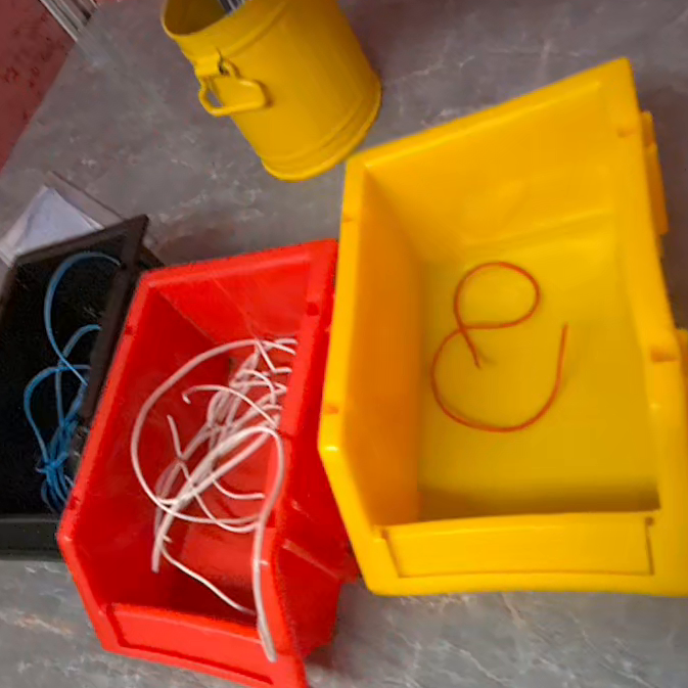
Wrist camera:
Query: Need the yellow plastic bin @ (423, 232)'s length.
Result: 181 millimetres, roughly.
Query: What does the yellow plastic bin @ (423, 232) measure across?
Result: About 119 millimetres.
Query: Work out how far the yellow plastic bin @ (423, 232) is from the camera's viewpoint.
Result: 347 millimetres or so.
Query: How far are the yellow plastic bin @ (423, 232) and the red bin @ (204, 305) from each other?
Result: Straight line: 119 millimetres.
